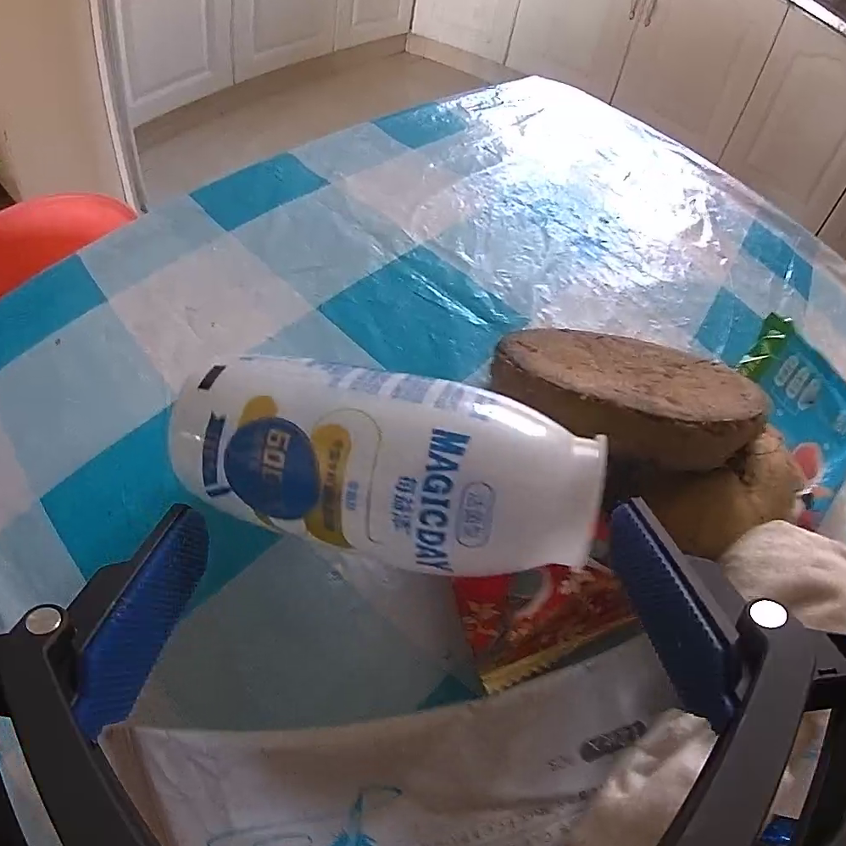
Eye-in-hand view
Starting above the blue packet @ (821, 417), does the gripper need to move right in the image to reach the small white bottle @ (444, 478)?
no
A helper must lay a rope straight from the camera to one object. Which requires the longest rope, the blue packet @ (821, 417) or the small white bottle @ (444, 478)?
the blue packet
Suppose the small white bottle @ (444, 478) gets carried past the blue packet @ (821, 417) to its far side. Would it go right or left across the image?
right
If you moved straight from the lens to each object at the same pace, which trip, to the blue packet @ (821, 417) or the small white bottle @ (444, 478), would be slower?
the blue packet
